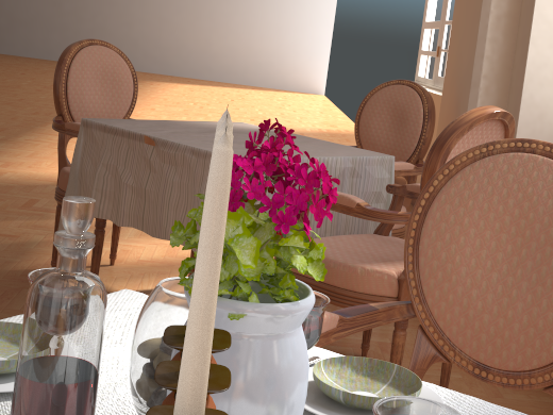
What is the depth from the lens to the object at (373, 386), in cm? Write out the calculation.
Opposite edges: (313, 374), (422, 387)
True size across the line of sight: about 11.6 cm
Apparent size = sqrt((422 - 313)^2 + (387 - 374)^2) = 110 px
Focal length: about 940 px
Distance = focal length * true size / apparent size = 940 * 11.6 / 110 = 99.1 cm
